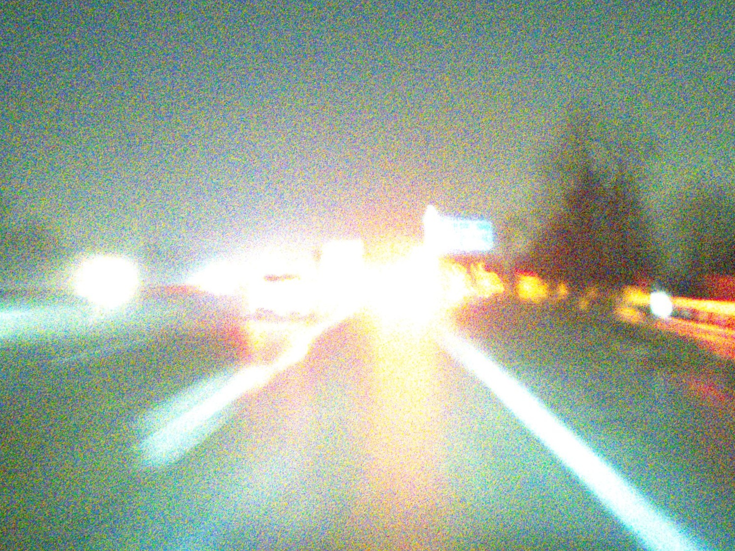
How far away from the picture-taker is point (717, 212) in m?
29.4

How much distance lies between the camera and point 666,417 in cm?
899

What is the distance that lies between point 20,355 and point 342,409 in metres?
8.60

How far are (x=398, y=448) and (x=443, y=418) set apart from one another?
159cm

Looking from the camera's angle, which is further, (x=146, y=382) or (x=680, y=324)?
(x=680, y=324)

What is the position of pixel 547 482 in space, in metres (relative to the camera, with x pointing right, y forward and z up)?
(1.41, 6.15, -1.53)

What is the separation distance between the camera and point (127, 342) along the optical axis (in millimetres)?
17608

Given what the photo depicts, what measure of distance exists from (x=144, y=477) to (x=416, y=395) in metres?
4.81

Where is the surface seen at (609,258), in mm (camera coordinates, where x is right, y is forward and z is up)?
(13619, 44227, 925)

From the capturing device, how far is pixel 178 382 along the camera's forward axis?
11972 mm

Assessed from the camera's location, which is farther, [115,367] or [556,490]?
[115,367]

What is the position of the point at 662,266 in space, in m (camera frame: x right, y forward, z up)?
(10.56, 28.06, 0.31)

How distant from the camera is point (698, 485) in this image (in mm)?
5974

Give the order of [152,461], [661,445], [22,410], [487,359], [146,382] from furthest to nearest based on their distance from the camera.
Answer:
[487,359], [146,382], [22,410], [661,445], [152,461]

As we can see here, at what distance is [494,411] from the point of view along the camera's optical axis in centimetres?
920

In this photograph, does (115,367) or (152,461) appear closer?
(152,461)

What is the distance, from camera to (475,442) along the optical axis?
7643mm

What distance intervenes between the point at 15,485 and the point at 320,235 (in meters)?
52.5

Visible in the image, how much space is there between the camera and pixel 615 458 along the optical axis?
702 cm

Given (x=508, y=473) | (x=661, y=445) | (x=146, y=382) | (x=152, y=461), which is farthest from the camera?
(x=146, y=382)

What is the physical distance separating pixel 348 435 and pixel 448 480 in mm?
1881

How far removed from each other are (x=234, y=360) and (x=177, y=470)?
27.0 feet

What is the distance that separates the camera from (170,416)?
8767mm
